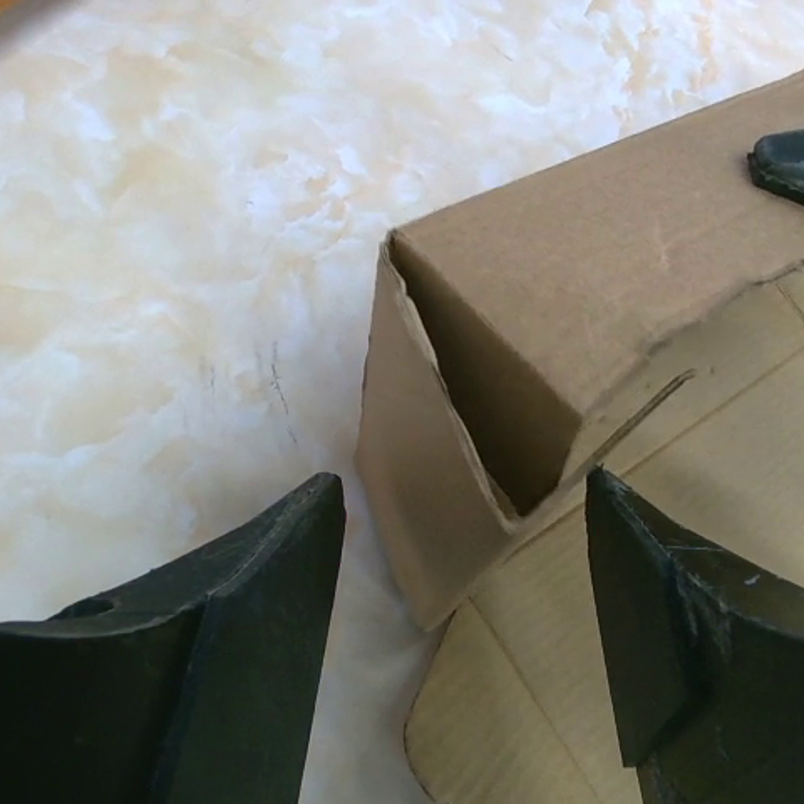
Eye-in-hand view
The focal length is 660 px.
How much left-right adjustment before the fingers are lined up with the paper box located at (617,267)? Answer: 1.0 inches right
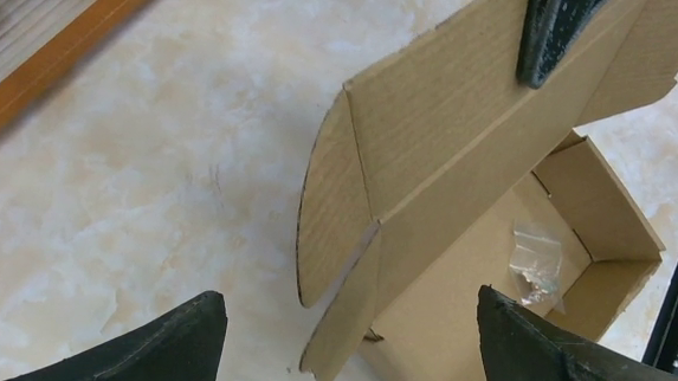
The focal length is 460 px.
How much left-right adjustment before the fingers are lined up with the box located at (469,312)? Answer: 3.1 inches right
